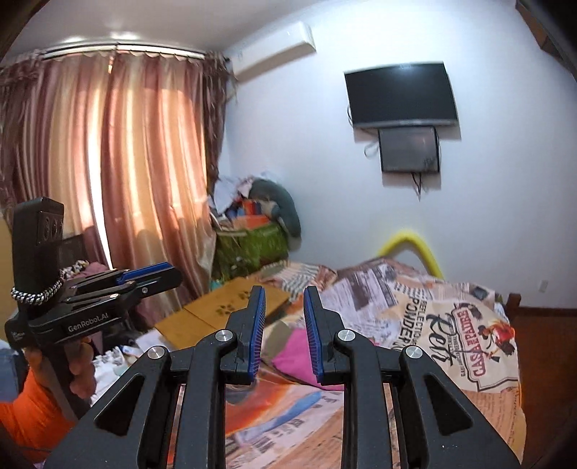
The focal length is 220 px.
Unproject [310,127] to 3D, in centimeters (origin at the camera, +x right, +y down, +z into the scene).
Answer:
(22.2, -87.7, 159.2)

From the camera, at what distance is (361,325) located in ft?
2.146

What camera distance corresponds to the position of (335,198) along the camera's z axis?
1.648m

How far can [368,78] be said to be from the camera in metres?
1.130

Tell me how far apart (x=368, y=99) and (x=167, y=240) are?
179.2cm

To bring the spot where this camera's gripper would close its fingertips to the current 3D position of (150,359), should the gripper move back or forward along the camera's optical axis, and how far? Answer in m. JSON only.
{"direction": "back", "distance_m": 0.070}

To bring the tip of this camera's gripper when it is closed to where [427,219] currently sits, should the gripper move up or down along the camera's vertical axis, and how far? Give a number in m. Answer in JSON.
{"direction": "up", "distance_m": 0.169}

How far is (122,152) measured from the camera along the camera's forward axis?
1.260 metres

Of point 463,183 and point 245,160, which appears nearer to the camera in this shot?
point 463,183

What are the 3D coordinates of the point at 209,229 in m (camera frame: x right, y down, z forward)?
(-0.630, -0.077, 1.850)

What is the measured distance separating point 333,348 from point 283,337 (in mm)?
593

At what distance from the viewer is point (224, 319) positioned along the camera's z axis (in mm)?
797

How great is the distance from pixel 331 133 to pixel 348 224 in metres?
0.710

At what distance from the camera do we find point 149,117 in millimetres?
1422

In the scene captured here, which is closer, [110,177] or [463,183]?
[463,183]

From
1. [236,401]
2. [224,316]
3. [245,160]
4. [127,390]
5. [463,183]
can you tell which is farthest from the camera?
[245,160]

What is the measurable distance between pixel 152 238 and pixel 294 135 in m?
1.383

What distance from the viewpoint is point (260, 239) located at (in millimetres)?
1706

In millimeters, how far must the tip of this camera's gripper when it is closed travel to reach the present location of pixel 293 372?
455

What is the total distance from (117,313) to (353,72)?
171.1 centimetres

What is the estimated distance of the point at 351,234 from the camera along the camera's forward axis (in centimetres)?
164.9

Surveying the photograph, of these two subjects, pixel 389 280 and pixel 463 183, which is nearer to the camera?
pixel 389 280

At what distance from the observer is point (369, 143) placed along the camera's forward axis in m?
1.366

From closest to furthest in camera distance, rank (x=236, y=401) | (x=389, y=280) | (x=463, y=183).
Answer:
(x=236, y=401) → (x=389, y=280) → (x=463, y=183)

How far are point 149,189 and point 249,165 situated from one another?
0.991m

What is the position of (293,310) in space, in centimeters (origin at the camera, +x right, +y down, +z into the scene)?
(4.7, 32.0, 95.7)

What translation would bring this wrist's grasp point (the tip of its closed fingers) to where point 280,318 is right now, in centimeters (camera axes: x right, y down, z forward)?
(-0.9, 30.3, 77.8)
